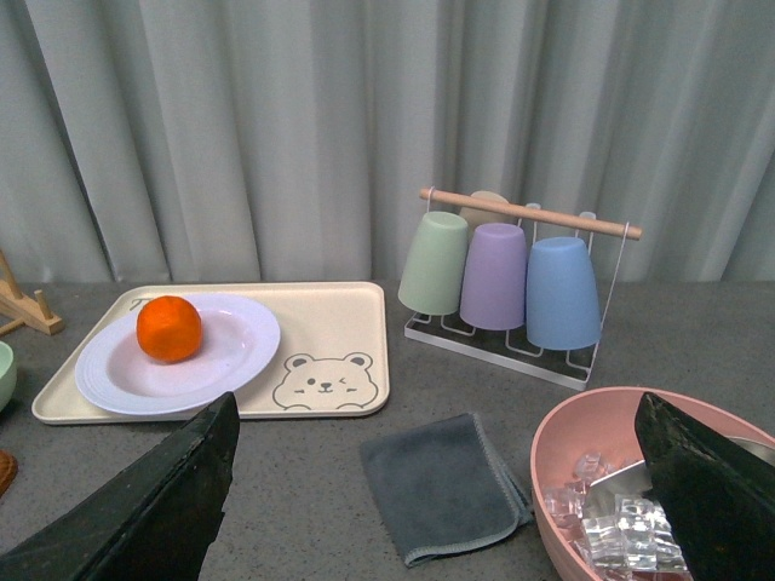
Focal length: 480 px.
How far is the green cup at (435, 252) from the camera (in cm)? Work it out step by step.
True span ≈ 12.2 cm
Edge pixels: (426, 314), (441, 212)
Apparent span = √((441 − 426)² + (314 − 212)²) = 103 px
Distance from the camera = focal length × true span ÷ apparent span = 480 × 12.2 ÷ 103 = 56.9 cm
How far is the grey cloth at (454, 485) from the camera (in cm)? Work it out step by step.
True span ≈ 12.0 cm
Edge pixels: (378, 507), (508, 471)
Apparent span = √((508 − 378)² + (507 − 471)²) = 135 px
Distance from the camera = focal length × true span ÷ apparent span = 480 × 12.0 ÷ 135 = 42.7 cm
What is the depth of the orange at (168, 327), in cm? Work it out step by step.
True span ≈ 7.9 cm
Edge pixels: (168, 295), (168, 362)
Apparent span = 362 − 295 = 67 px
Distance from the camera = focal length × true span ÷ apparent span = 480 × 7.9 ÷ 67 = 56.6 cm
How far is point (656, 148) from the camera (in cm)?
68.1
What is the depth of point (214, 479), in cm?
8.8
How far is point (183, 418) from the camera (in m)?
0.494
